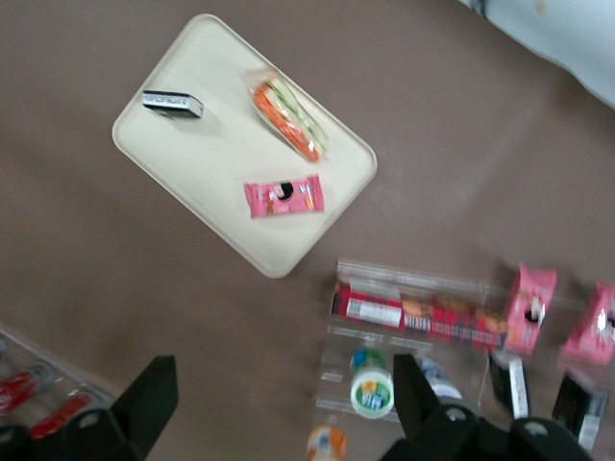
est. length of the tray at (203, 158) (m): 0.389
the tray at (203, 158) real width (m): 0.268
the tray at (203, 158) depth (from camera) (m): 0.611
